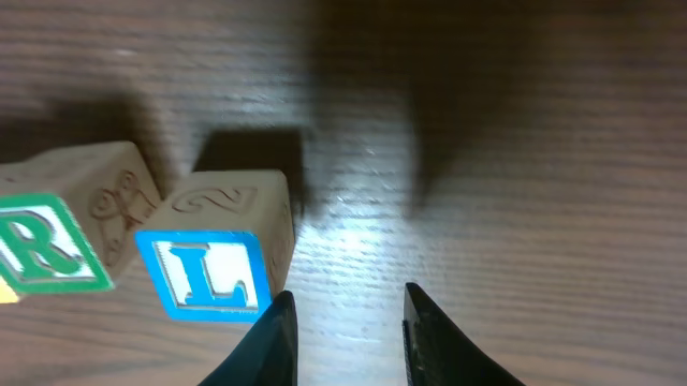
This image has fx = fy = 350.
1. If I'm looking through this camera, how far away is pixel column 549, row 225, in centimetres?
10.5 cm
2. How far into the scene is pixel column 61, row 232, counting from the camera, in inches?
3.2 in
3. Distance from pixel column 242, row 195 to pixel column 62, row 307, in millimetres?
111 mm
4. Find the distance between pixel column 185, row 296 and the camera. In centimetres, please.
9.1 cm
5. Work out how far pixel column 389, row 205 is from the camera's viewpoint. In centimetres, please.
10.6 cm
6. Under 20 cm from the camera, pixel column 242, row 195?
yep
